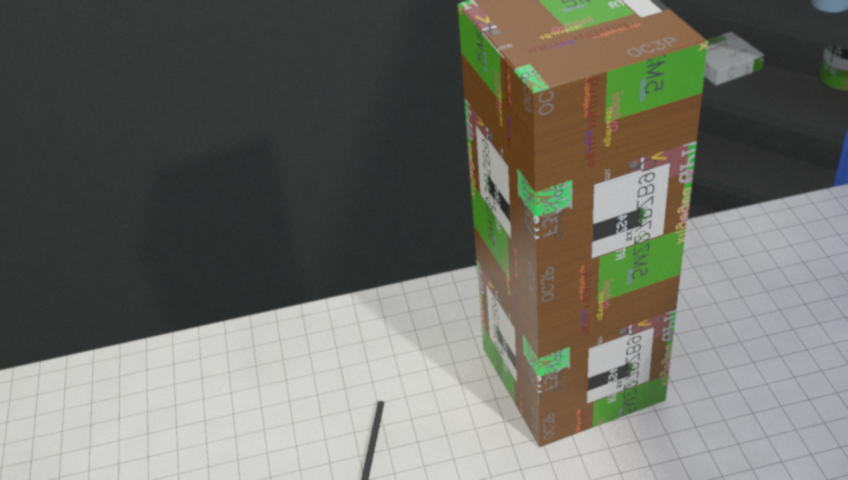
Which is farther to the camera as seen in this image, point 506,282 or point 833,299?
point 833,299

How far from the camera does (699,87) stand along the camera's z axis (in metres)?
0.367

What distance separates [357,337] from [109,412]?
13.4cm

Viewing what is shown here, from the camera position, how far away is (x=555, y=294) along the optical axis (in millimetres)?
410

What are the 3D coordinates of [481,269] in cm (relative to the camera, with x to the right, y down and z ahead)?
(2.8, 1.4, 47.8)

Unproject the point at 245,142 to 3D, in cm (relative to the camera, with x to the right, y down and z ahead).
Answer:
(-15.6, -8.5, 87.2)

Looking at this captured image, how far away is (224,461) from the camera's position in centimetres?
48.7

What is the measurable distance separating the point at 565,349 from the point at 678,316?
0.121 m

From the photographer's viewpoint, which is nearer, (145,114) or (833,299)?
(833,299)

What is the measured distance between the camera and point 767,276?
0.546 meters

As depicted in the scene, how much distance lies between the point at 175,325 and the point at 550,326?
64.8cm

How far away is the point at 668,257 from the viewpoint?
42.1cm

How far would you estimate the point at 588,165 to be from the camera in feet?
1.217

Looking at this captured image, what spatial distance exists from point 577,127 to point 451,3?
49.7 cm

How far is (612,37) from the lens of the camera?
36.0 centimetres

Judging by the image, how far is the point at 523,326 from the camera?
439 millimetres

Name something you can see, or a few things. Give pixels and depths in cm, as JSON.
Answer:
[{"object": "box", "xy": [579, 198], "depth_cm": 38.0}]

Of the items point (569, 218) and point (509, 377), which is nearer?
point (569, 218)
